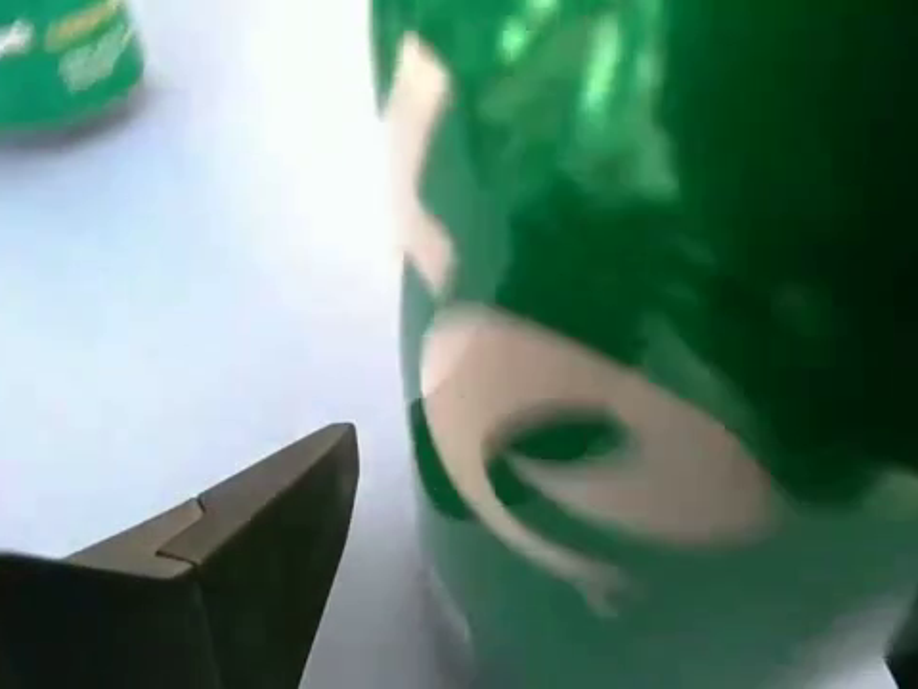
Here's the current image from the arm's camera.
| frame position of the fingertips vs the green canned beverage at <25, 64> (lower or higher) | lower |
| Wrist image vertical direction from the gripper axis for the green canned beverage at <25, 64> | up |
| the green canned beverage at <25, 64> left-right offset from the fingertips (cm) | 14.1 to the left |
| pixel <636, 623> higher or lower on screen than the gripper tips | lower |
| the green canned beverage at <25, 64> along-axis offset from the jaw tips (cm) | 7.8 |
